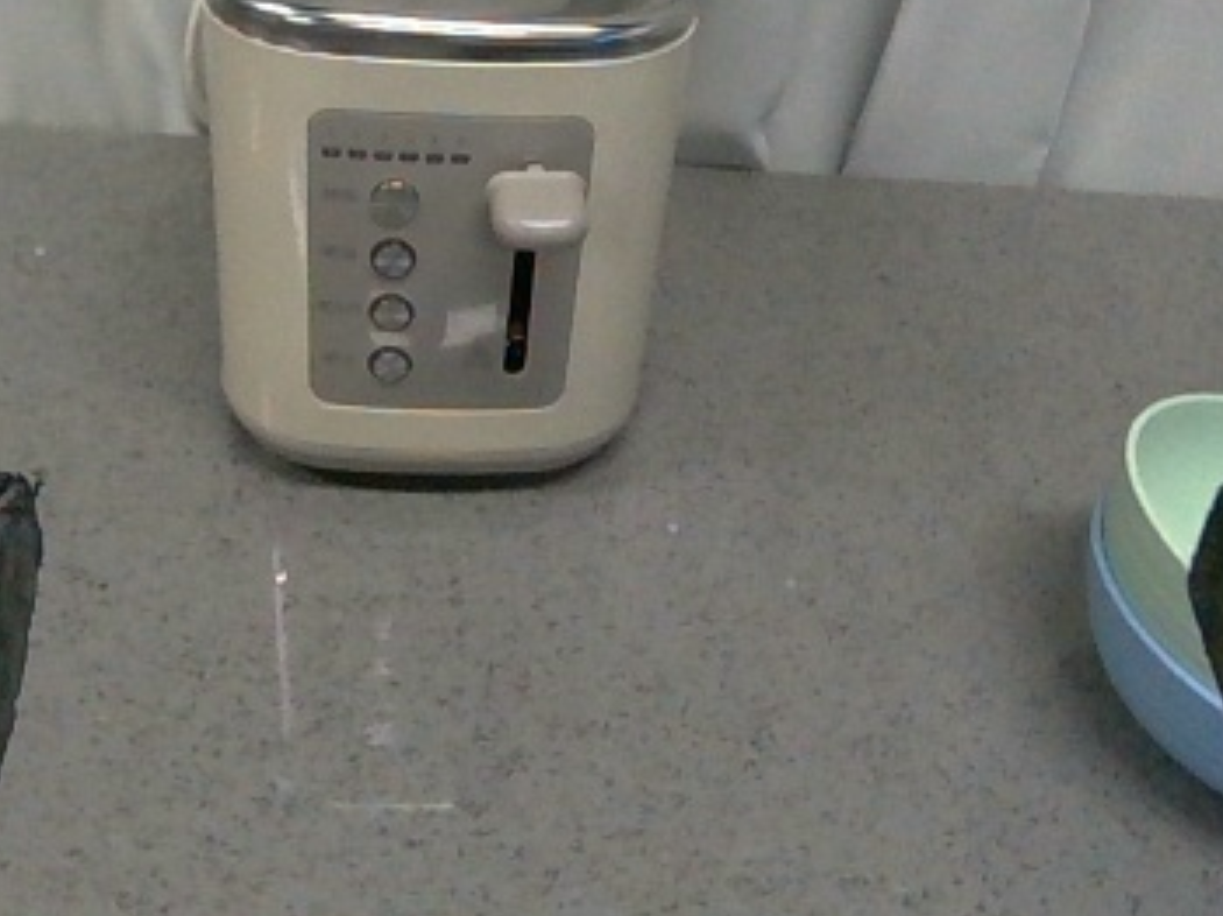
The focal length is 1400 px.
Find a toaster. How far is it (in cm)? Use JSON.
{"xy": [442, 19], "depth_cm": 39.3}
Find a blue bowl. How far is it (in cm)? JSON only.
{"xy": [1161, 693], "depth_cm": 38.5}
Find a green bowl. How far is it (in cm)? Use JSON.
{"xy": [1193, 442], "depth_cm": 43.5}
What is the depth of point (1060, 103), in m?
0.685
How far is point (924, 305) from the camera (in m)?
0.620
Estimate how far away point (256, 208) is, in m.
0.428
